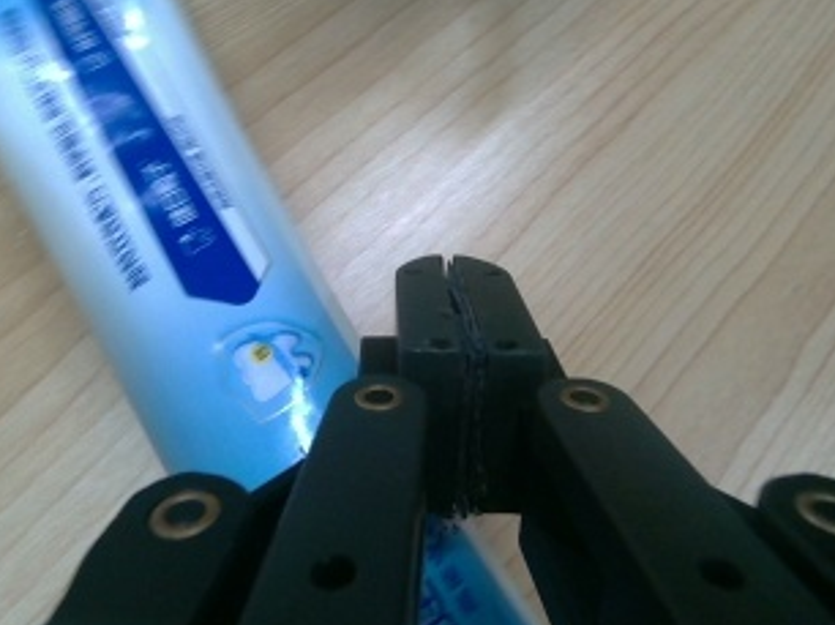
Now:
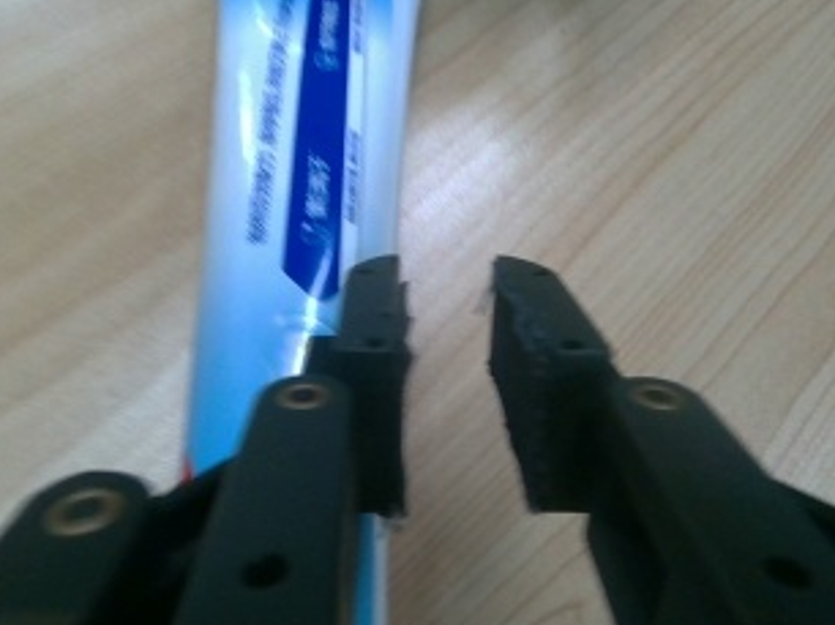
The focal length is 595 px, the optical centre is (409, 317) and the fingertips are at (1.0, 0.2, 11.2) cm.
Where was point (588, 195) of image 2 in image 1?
[498, 206]
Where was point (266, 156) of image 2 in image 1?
[92, 195]
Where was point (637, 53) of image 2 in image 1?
[560, 40]
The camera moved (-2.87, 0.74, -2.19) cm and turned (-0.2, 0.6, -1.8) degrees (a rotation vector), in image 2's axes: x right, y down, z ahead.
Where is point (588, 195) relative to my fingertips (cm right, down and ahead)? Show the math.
Same point in image 1: (498, 206)
Lens distortion: small
Corrected for the turn = (498, 206) rotated by (0.2, -0.6, 1.8) degrees = (495, 207)
Disparity in x = 495 - 588 = -93 px
Pixels from centre = 495 - 409 = 86 px
Depth = (focal length * move right - pixels from centre * move ahead) / disparity = (595 * (-2.87) - 86 * (-2.19)) / (-93) = (-1707.65 - (-188.34)) / (-93) = -1519.31 / (-93) = 16.3 cm
Right of the camera = (x - centre x) * depth / focal length = (588 - 409) * 16.3 / 595 = 4.9 cm
Down from the camera = (y - centre y) * depth / focal length = (195 - 317) * 16.3 / 595 = -3.3 cm
Offset = (right, down, depth) - fingertips = (4.9, -3.3, 16.3) - (1.0, 0.2, 11.2) = (3.9, -3.5, 5.1) cm
Would the fingertips close on that exact spot? no
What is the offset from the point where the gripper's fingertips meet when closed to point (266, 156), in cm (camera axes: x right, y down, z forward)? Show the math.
Same point in image 1: (92, 195)
Lens distortion: small
Corrected for the turn = (92, 195) rotated by (0.2, -0.6, 1.8) degrees = (88, 182)
Disparity in x = 88 - 266 = -178 px
Pixels from centre = 88 - 409 = -321 px
Depth = (focal length * move right - pixels from centre * move ahead) / disparity = (595 * (-2.87) - (-321) * (-2.19)) / (-178) = (-1707.65 - 702.99) / (-178) = -2410.64 / (-178) = 13.5 cm
Right of the camera = (x - centre x) * depth / focal length = (266 - 409) * 13.5 / 595 = -3.2 cm
Down from the camera = (y - centre y) * depth / focal length = (156 - 317) * 13.5 / 595 = -3.7 cm
Offset = (right, down, depth) - fingertips = (-3.2, -3.7, 13.5) - (1.0, 0.2, 11.2) = (-4.2, -3.9, 2.3) cm
Would the fingertips close on that exact spot? no
